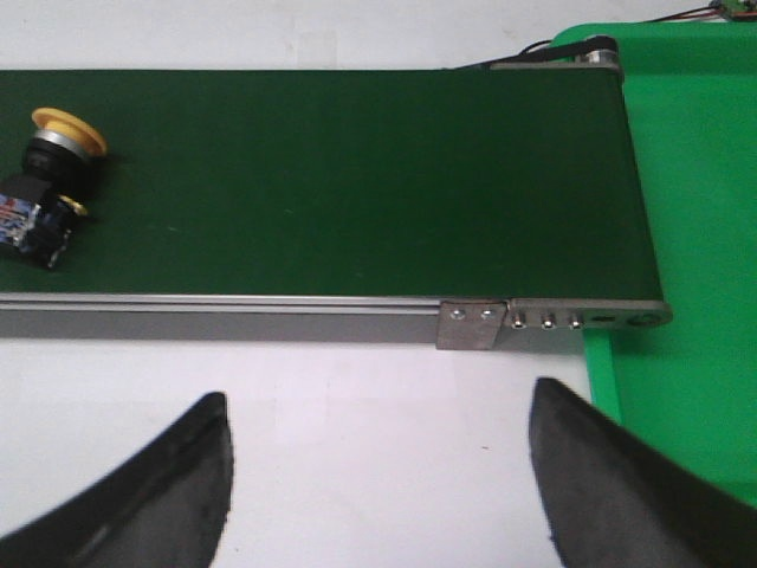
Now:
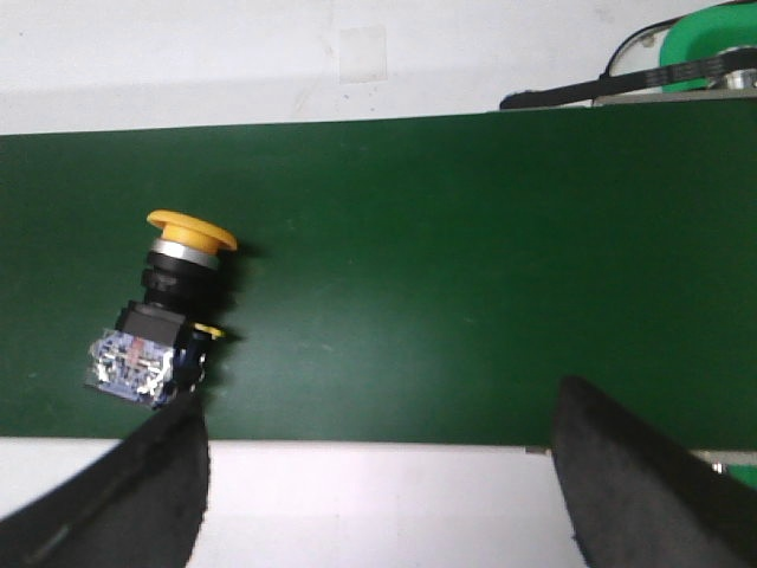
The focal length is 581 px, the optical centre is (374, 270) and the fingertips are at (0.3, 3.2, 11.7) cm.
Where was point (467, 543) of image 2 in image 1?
[387, 420]
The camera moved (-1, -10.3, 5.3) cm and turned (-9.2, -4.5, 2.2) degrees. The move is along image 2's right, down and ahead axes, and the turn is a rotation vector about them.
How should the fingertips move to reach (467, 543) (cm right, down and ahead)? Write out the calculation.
Same point in image 1: (387, 420)
Lens distortion: small
Corrected for the turn = (387, 420) rotated by (9.2, 4.5, -2.2) degrees = (436, 323)
Parallax in y = 323 − 543 = -220 px
Pixels from centre = 323 − 270 = 53 px
Depth = (focal length × move down − pixels from centre × move ahead) / parallax = (581 × (-10.3) − 53 × 5.3) / (-220) = (-5984.3 − 280.9) / (-220) = -6265.2 / (-220) = 28.5 cm
Right of the camera = (x − centre x) × depth / focal length = (467 − 374) × 28.5 / 581 = 4.6 cm
Down from the camera = (y − centre y) × depth / focal length = (543 − 270) × 28.5 / 581 = 13.4 cm
Offset = (right, down, depth) − fingertips = (4.6, 13.4, 28.5) − (0.3, 3.2, 11.7) = (4.3, 10.2, 16.8) cm
Would the fingertips close on that exact spot? no
